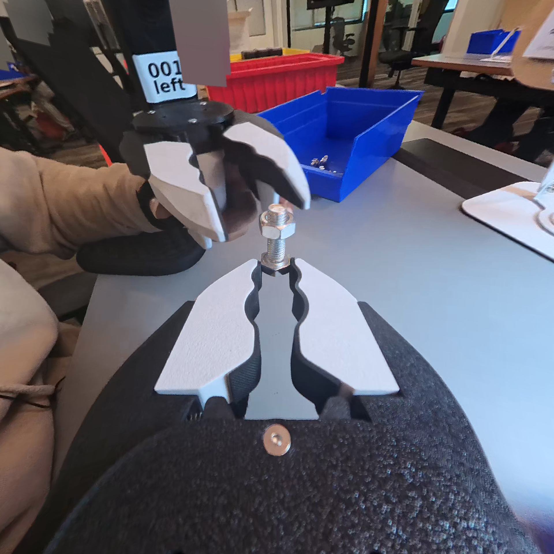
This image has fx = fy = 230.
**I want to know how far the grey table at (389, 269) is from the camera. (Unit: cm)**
28.3 centimetres.

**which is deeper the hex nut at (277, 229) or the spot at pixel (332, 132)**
The spot at pixel (332, 132).

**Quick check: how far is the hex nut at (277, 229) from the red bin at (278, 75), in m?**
0.798 metres.

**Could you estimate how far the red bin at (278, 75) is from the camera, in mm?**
674 millimetres.

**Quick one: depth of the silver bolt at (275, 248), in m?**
0.121 metres.

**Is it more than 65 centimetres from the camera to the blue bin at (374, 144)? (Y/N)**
N.

